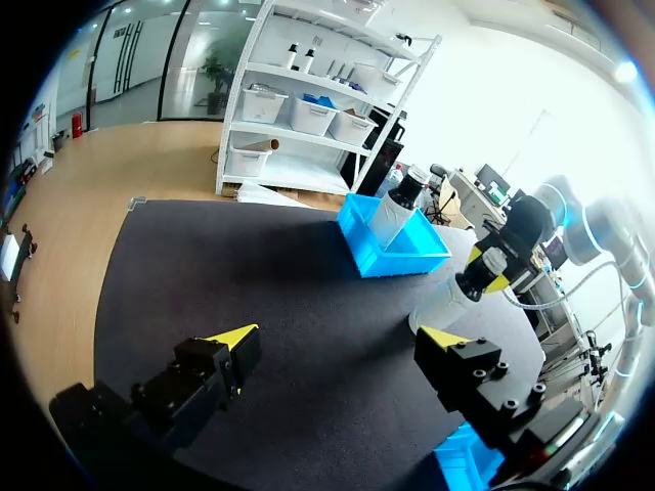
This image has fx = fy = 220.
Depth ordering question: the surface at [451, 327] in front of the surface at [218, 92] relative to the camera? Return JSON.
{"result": true}
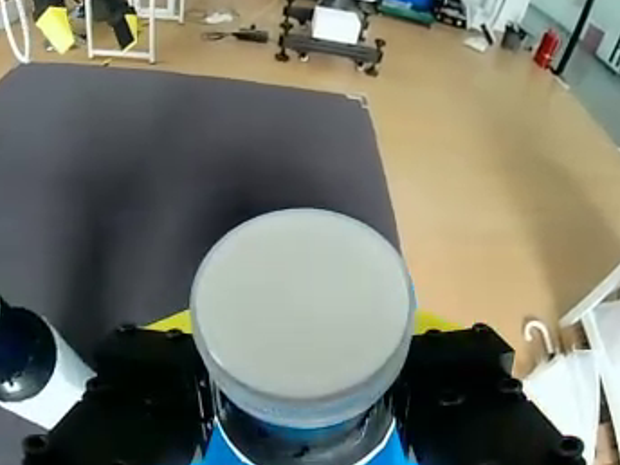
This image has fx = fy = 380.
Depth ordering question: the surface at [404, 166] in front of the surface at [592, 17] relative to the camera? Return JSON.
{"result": true}
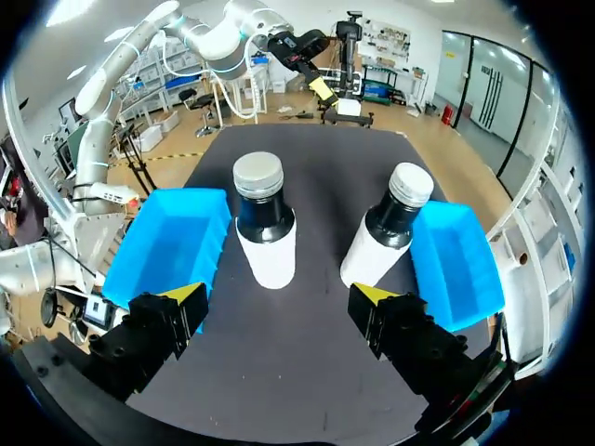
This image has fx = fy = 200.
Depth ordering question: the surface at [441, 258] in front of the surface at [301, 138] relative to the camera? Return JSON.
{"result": true}
